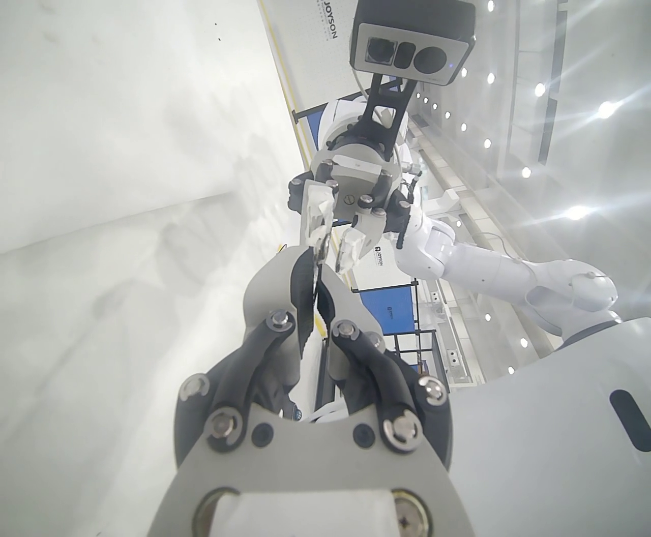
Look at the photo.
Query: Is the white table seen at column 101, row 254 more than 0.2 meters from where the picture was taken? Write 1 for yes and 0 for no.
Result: 0
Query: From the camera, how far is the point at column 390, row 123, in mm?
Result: 212 millimeters
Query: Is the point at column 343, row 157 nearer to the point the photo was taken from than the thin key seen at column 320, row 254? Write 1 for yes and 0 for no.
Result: 0
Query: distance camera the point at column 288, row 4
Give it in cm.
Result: 199.4 centimeters
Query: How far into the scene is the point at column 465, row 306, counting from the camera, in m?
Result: 5.533 meters
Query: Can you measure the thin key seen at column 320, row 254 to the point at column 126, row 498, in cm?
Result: 17.1 centimeters
